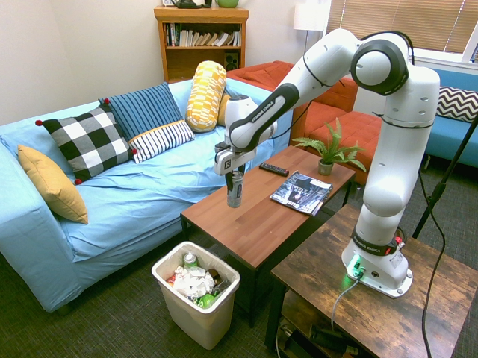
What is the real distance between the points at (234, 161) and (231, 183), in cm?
9.5
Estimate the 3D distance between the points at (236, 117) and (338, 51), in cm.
36.6
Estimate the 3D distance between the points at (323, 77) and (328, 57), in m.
0.05
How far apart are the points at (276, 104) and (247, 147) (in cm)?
15.4
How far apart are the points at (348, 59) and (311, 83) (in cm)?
9.7
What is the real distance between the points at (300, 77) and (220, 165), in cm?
39.3
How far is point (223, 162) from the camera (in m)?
1.00
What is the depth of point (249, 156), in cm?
110.4
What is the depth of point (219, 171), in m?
1.01
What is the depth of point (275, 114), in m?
0.79
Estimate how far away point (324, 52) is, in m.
0.71
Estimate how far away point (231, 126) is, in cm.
88.1
